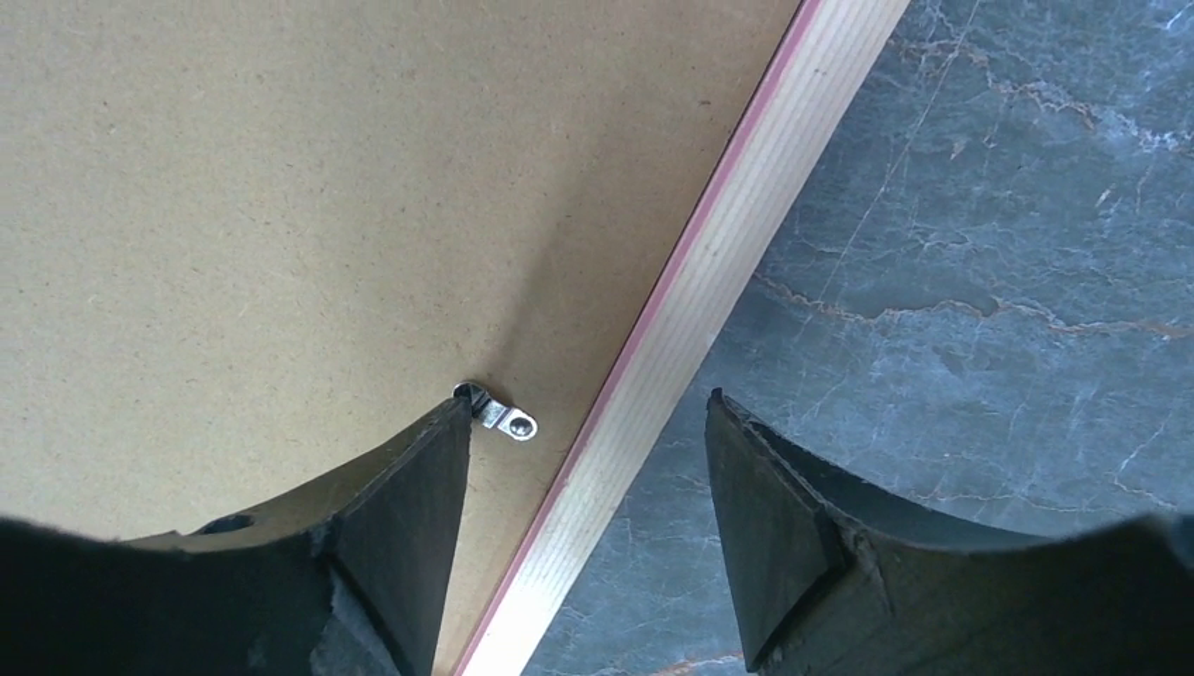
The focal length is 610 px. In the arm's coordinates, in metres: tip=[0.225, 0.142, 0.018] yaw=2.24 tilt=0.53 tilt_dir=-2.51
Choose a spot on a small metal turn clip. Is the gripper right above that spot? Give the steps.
Small metal turn clip: pixel (499, 416)
Going straight down, the gripper lands at: (587, 406)
Offset right in the picture ≈ -0.022 m
Offset up in the picture ≈ -0.004 m
Picture right, in the arm's axes = (cos(yaw), sin(yaw)) = (cos(2.24), sin(2.24)) = (-0.620, 0.784)
Picture up, in the arm's axes = (-sin(yaw), cos(yaw)) = (-0.784, -0.620)
Move = offset right × picture right + offset up × picture up = -0.022 × (-0.620, 0.784) + (-0.004) × (-0.784, -0.620) = (0.017, -0.015) m
Goal = tip + move = (0.225, 0.142) + (0.017, -0.015) = (0.242, 0.127) m
Distance to move = √(0.017² + (-0.015)²) = 0.023 m
Lined up (within 0.02 m)? 0.023 ≥ 0.02, so no
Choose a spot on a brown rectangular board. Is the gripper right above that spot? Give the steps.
Brown rectangular board: pixel (839, 31)
Going straight down, the gripper lands at: (587, 406)
Offset right in the picture ≈ 0.051 m
Offset up in the picture ≈ 0.084 m
Picture right, in the arm's axes = (cos(yaw), sin(yaw)) = (cos(2.24), sin(2.24)) = (-0.620, 0.784)
Picture up, in the arm's axes = (-sin(yaw), cos(yaw)) = (-0.784, -0.620)
Move = offset right × picture right + offset up × picture up = 0.051 × (-0.620, 0.784) + 0.084 × (-0.784, -0.620) = (-0.097, -0.012) m
Goal = tip + move = (0.225, 0.142) + (-0.097, -0.012) = (0.128, 0.130) m
Distance to move = √((-0.097)² + (-0.012)²) = 0.098 m
Lined up (within 0.02 m)? 0.098 ≥ 0.02, so no
